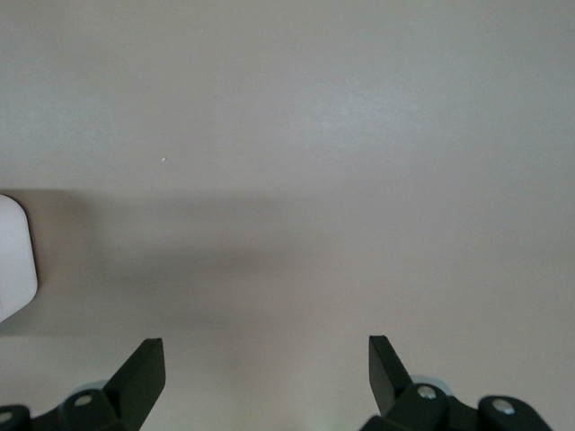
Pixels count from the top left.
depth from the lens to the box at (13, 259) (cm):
52.7
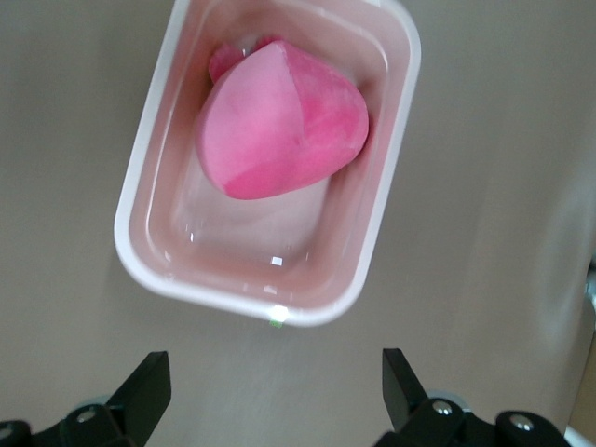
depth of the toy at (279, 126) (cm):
34.2
